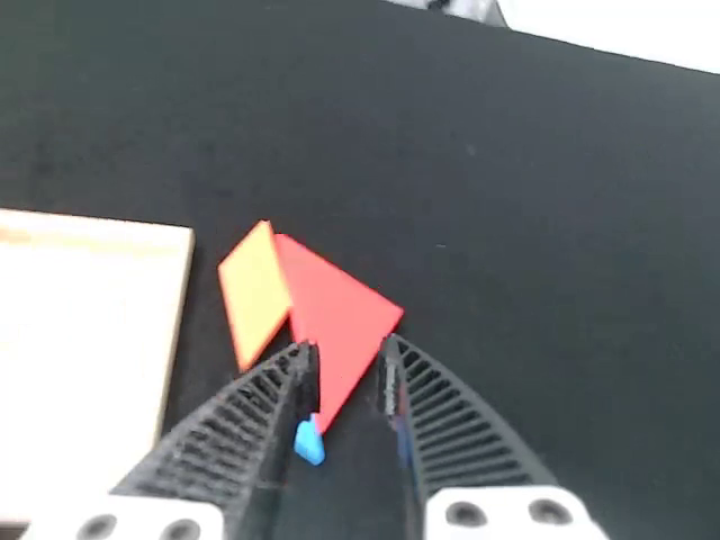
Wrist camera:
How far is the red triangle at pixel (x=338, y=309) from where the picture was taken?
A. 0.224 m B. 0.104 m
A
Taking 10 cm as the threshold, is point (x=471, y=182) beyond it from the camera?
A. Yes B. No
A
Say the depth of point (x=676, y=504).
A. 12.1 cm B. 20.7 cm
B
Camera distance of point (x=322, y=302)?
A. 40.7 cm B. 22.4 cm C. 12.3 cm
B
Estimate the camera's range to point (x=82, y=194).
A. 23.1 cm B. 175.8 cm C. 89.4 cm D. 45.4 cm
A
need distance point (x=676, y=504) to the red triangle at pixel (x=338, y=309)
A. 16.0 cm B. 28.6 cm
A
